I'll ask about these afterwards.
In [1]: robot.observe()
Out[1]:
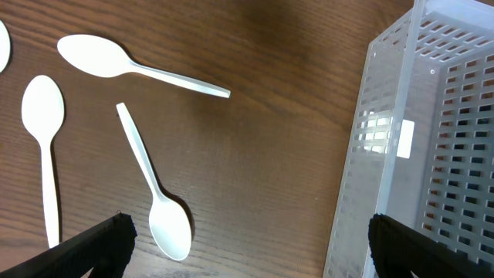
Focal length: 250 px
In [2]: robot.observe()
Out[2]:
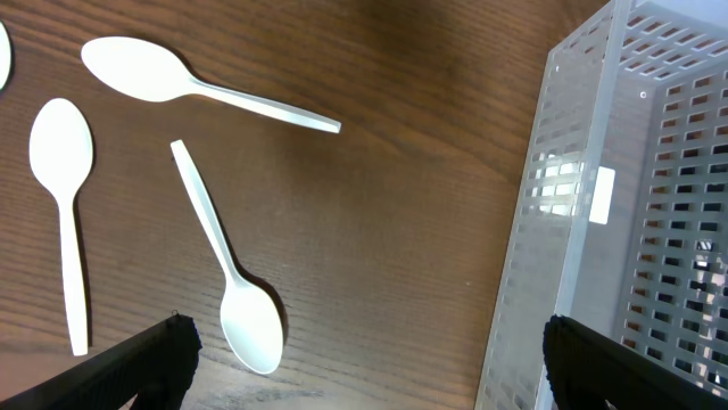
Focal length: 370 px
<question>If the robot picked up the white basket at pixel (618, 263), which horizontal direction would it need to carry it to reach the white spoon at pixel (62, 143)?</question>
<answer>Left</answer>
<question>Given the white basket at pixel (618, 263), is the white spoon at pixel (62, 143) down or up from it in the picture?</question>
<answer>Up</answer>
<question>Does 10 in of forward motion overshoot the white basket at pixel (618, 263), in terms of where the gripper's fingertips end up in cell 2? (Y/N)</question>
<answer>Y</answer>
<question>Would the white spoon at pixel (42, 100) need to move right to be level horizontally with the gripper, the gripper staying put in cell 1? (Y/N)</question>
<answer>Y</answer>
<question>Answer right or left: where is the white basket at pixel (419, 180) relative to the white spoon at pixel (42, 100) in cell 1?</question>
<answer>Right</answer>
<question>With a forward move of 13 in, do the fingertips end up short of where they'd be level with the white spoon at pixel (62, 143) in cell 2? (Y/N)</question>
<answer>N</answer>
